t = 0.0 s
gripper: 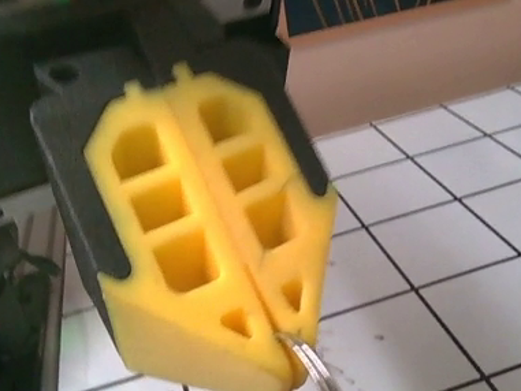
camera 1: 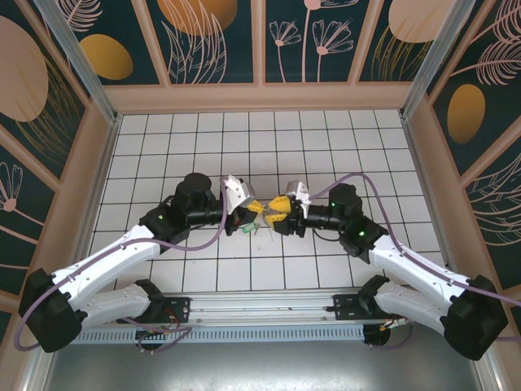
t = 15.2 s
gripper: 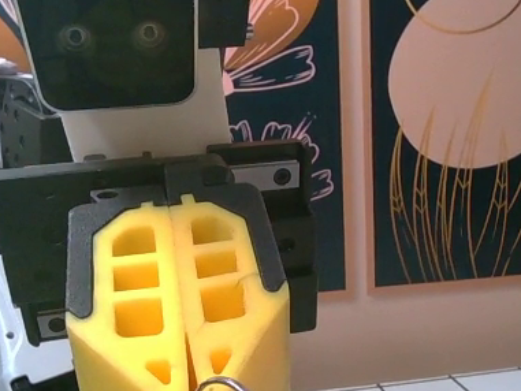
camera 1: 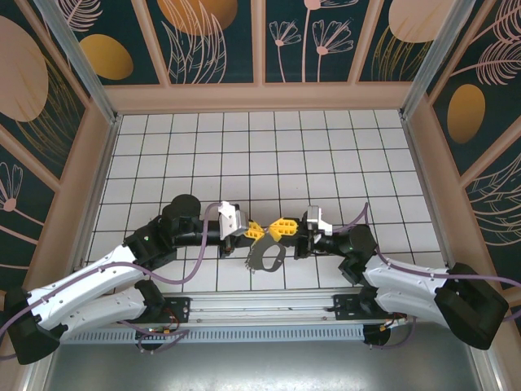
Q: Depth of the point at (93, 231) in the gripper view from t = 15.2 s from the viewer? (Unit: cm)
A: 13.7 cm
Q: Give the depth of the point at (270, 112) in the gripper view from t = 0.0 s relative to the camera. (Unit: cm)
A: 11.4 cm
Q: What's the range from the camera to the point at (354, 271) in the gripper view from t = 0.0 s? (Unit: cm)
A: 47.4 cm
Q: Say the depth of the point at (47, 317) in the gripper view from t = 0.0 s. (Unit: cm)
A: 48.2 cm
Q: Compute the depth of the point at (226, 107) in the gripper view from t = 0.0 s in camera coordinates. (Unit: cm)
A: 11.4 cm
